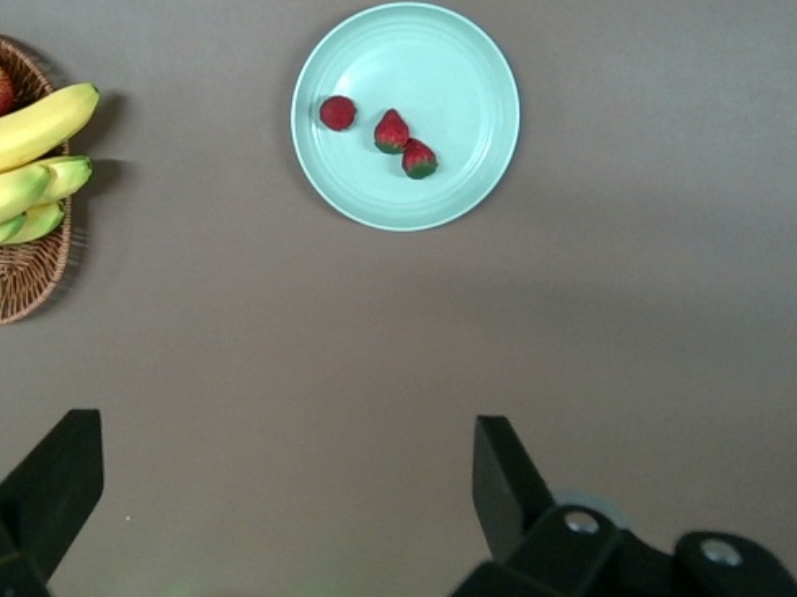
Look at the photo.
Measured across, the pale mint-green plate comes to 20 cm.
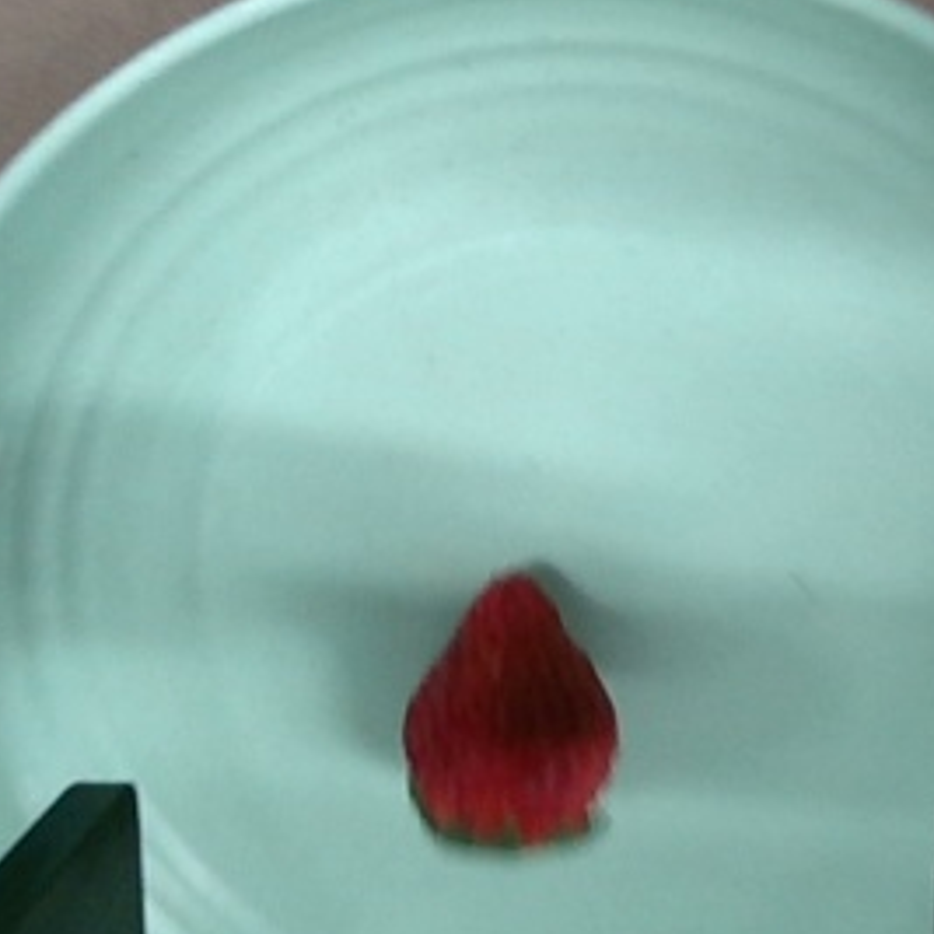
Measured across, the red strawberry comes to 3 cm.
